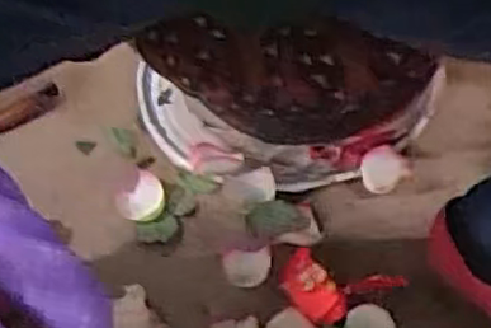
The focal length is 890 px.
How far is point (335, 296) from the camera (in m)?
0.70
